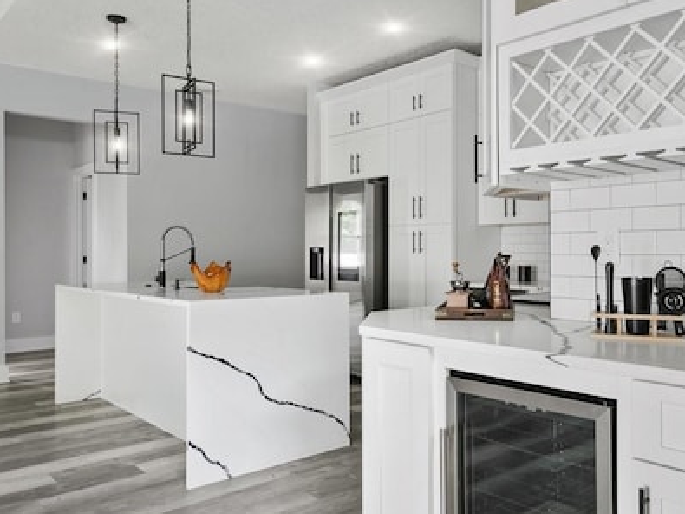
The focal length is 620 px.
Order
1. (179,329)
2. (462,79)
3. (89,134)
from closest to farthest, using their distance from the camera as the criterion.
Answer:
(179,329) → (462,79) → (89,134)

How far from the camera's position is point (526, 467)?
157 cm

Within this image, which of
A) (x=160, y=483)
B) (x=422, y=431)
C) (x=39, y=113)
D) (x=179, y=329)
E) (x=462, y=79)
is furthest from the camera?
(x=39, y=113)

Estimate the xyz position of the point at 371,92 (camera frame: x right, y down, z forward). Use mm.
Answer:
(264, -1415, 5371)

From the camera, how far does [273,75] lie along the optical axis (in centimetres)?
563

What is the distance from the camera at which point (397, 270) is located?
5104 mm

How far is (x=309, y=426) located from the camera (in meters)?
3.45

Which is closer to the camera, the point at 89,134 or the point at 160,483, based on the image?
the point at 160,483

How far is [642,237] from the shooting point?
1.95 m

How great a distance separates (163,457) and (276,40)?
3000 millimetres

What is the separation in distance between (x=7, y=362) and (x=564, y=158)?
6.42 meters

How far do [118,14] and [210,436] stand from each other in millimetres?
2862

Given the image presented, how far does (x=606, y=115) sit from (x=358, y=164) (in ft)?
12.8

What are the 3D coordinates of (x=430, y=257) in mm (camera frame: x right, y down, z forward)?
(700, 6, 4835)

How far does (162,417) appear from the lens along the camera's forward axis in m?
3.98

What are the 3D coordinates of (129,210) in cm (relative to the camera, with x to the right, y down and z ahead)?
(-202, -44, 616)

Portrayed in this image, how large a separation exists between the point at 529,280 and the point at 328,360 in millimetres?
1887

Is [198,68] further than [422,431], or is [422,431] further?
[198,68]

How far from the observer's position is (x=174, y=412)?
3853 millimetres

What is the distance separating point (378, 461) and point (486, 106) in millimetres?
1203

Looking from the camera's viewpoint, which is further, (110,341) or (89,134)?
(89,134)

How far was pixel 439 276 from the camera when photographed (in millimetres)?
4729

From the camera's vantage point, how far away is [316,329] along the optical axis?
349 cm
